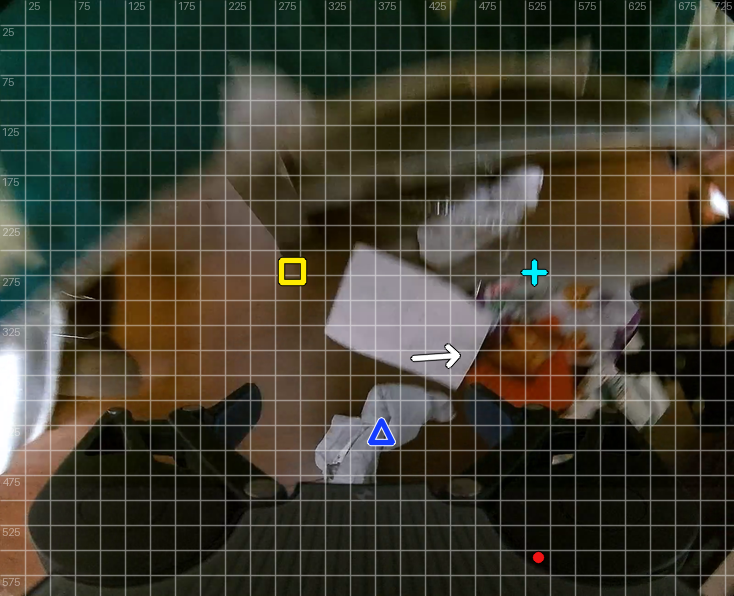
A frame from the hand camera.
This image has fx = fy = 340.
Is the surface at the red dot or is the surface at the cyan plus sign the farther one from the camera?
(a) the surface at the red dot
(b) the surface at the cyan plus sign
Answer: (b) the surface at the cyan plus sign
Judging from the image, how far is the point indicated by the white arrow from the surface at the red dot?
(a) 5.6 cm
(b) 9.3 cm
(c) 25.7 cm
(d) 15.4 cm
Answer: (c) 25.7 cm
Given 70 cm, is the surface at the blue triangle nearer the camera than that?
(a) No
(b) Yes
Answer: (b) Yes
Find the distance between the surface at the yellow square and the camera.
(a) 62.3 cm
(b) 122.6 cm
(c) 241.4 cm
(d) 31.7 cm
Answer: (d) 31.7 cm
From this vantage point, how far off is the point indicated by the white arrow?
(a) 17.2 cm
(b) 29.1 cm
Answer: (b) 29.1 cm
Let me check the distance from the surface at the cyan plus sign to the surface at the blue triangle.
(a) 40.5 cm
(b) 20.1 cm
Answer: (b) 20.1 cm
